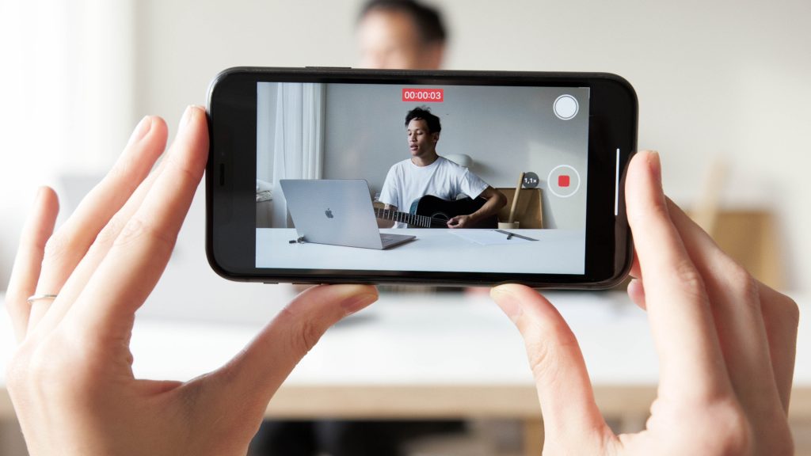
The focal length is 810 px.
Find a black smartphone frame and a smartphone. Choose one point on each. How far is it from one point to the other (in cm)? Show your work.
Black smartphone frame: at (241, 174), depth: about 28.9 cm
Smartphone: at (419, 177), depth: about 29.1 cm
Difference in the image plane: about 6.4 cm
Depth difference = 29.1 - 28.9 = 0.2 cm
Straight-line distance = sqrt(difference in the image plane^2 + depth difference^2) = sqrt(6.4^2 + 0.2^2) = 6.4 cm
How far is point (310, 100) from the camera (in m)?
0.288
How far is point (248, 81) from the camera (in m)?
0.287
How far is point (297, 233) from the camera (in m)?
0.295
